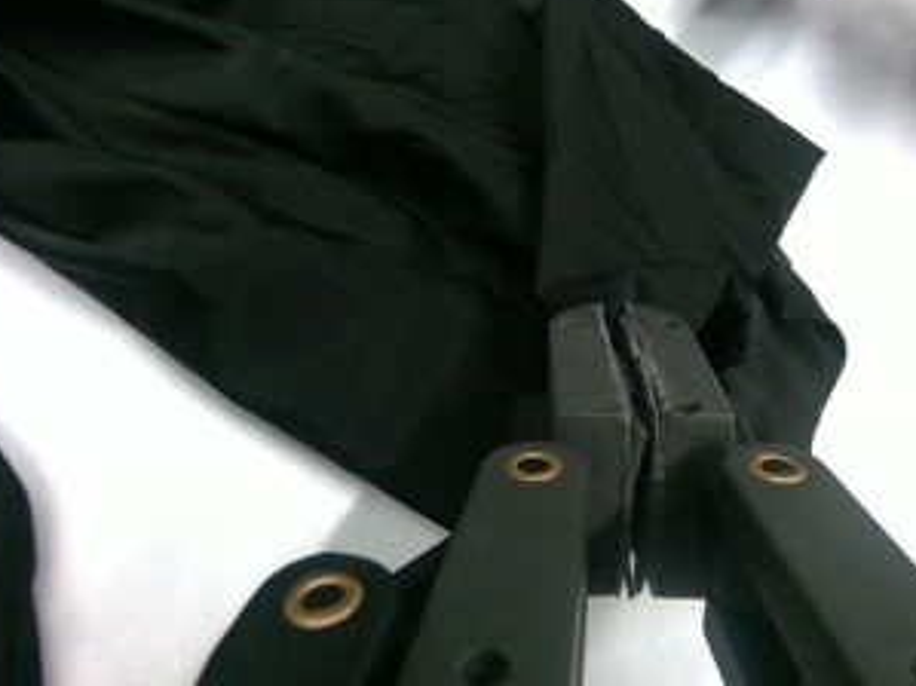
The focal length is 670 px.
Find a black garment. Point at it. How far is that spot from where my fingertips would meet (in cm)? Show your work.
Where the fingertips would meet: pixel (614, 356), depth ≈ 11.2 cm
Black garment: pixel (350, 157), depth ≈ 15.0 cm
Forward = object depth − fingertip depth = 15.0 − 11.2 = 3.8 cm
Right of the fingertips ≈ -5.6 cm
Down from the fingertips ≈ -4.3 cm
Total distance = √(forward² + right² + down²) = √(3.8² + (-5.6)² + (-4.3)²) = 8.0 cm
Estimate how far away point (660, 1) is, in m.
0.226
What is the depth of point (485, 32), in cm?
19.1
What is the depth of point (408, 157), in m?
0.153
